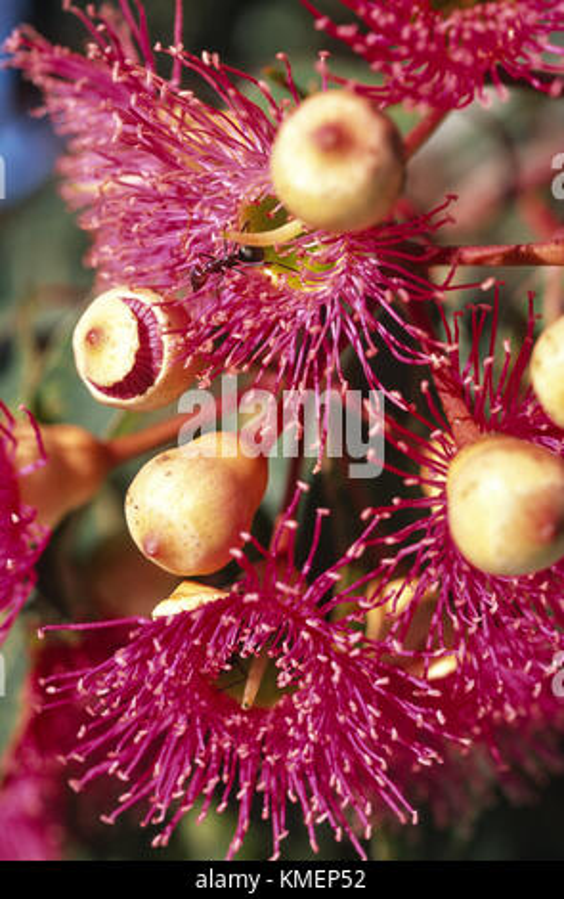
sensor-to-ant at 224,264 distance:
5 inches
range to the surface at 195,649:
5 inches
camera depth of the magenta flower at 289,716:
5 inches
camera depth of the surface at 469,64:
5 inches
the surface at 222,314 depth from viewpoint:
5 inches
